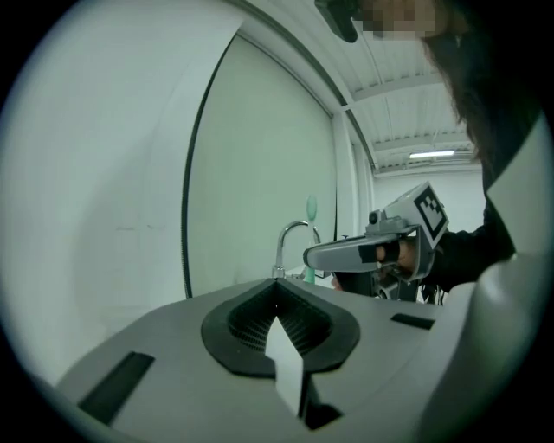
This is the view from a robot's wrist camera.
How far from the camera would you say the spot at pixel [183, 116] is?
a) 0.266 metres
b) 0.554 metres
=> a) 0.266 metres
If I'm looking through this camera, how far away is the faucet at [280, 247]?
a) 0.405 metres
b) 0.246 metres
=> a) 0.405 metres
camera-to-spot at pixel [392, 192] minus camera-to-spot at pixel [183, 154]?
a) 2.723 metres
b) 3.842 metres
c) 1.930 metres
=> a) 2.723 metres
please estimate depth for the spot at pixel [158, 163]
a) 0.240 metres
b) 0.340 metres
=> a) 0.240 metres
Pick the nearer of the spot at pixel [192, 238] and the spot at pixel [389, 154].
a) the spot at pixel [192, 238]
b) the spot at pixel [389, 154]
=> a) the spot at pixel [192, 238]
